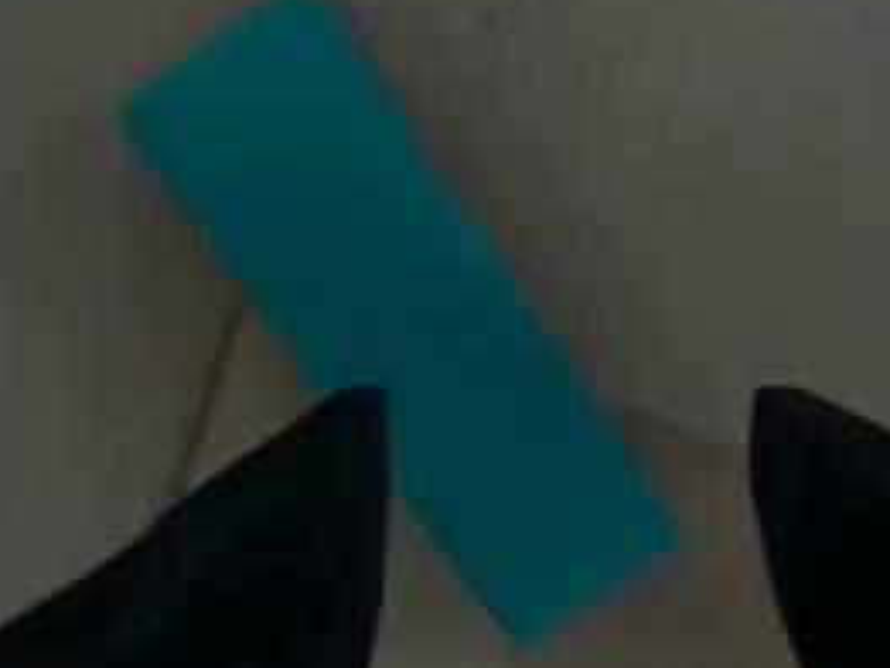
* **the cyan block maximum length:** 3.0 in.
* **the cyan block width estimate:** 1.0 in.
